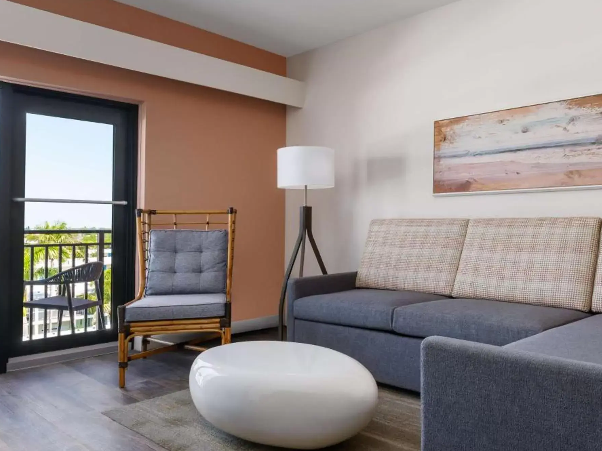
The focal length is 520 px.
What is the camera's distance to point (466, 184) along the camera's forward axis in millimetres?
3493

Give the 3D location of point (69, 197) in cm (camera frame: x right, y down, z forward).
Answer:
(-161, -19, 379)

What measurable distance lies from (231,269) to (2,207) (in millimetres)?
1466

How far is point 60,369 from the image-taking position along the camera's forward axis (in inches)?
136

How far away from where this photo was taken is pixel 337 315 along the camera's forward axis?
313cm

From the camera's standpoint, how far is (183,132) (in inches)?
165

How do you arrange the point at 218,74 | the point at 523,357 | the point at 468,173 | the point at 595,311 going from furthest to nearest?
the point at 218,74, the point at 468,173, the point at 595,311, the point at 523,357

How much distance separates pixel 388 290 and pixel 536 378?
225cm

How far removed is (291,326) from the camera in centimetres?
347

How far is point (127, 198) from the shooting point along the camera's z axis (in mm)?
4082

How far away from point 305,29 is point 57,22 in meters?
1.80

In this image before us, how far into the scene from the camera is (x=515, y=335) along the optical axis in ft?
7.53

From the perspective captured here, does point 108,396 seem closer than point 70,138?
Yes

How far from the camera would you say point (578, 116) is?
9.69 feet

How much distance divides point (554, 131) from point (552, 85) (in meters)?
0.29

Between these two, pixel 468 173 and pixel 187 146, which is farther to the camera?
pixel 187 146

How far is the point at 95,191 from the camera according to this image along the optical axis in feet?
12.9

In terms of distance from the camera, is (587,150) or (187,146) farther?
(187,146)

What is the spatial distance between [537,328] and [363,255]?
5.52 ft

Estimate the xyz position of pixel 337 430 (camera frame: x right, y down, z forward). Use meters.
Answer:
(0.15, 0.80, 2.00)

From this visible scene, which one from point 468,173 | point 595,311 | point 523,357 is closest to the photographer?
point 523,357

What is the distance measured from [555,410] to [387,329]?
1.66m

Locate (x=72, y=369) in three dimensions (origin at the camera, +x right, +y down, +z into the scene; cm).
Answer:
(-145, 93, 344)
